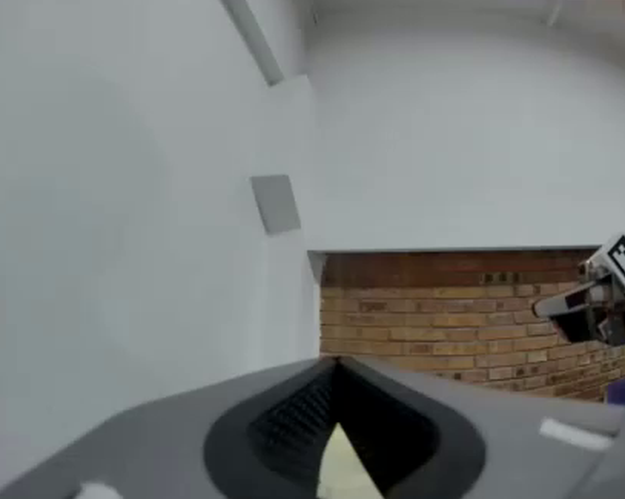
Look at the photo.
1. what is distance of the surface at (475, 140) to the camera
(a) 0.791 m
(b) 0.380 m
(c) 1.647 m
a
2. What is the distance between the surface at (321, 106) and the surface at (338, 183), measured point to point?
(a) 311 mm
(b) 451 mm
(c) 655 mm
b
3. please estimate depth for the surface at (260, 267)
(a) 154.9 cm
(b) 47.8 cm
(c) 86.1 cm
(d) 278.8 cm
c
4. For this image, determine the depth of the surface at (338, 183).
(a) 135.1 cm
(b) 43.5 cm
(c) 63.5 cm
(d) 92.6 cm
d
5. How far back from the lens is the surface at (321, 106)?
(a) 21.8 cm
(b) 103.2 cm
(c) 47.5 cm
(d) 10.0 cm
b
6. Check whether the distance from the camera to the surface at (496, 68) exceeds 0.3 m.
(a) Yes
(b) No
a
